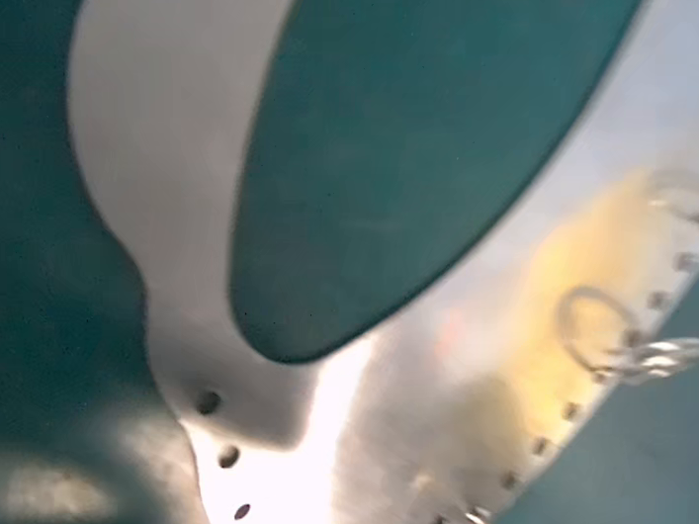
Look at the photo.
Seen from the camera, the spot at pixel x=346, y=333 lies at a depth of 10.5 cm.
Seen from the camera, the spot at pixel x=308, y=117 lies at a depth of 9.2 cm.
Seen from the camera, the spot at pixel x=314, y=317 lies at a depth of 10.1 cm.
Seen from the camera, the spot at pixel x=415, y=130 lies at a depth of 10.0 cm.
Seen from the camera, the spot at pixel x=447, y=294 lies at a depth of 11.2 cm.
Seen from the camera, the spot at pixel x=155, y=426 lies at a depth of 9.4 cm.
